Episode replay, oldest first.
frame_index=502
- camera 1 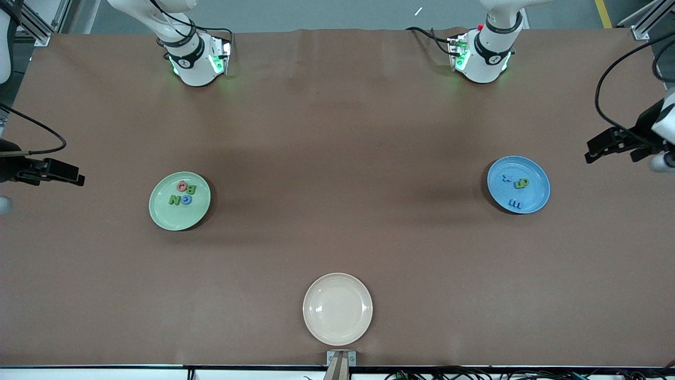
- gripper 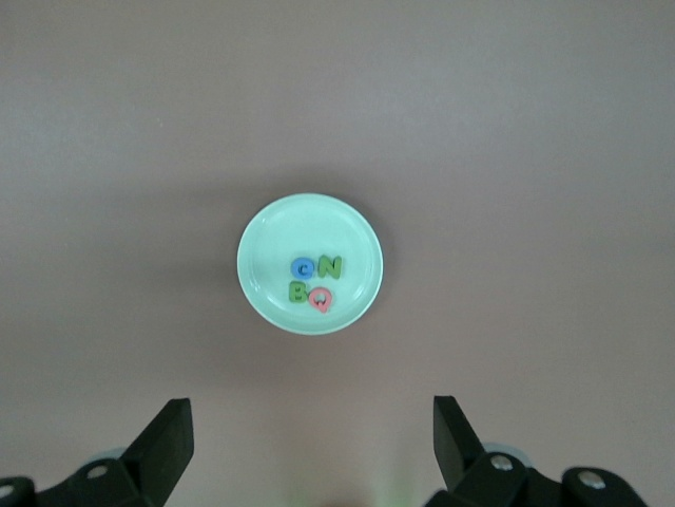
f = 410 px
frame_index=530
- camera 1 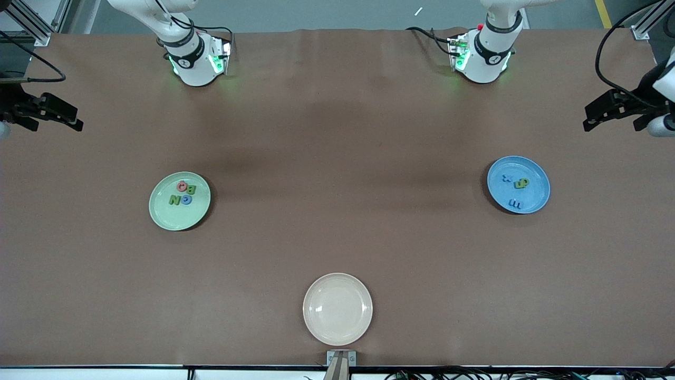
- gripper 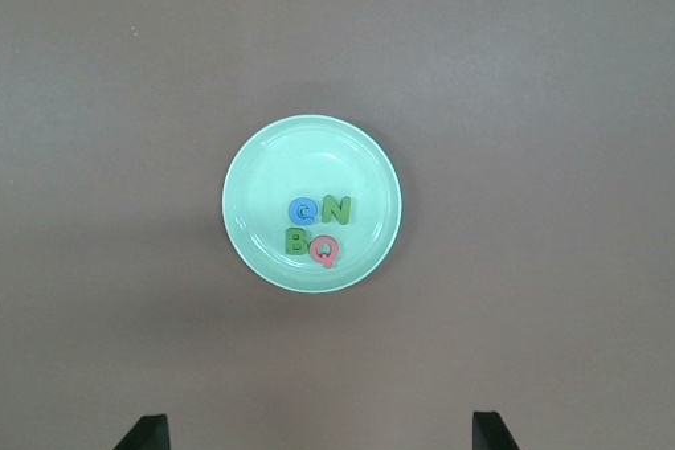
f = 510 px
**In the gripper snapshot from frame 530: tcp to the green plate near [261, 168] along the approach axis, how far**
roughly 431 mm

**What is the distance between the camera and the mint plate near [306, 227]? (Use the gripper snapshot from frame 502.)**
roughly 563 mm

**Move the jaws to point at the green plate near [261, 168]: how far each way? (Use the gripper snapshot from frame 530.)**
left 91 mm, up 86 mm

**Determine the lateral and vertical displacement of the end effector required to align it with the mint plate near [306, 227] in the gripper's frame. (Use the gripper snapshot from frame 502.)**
left 31 mm, up 51 mm

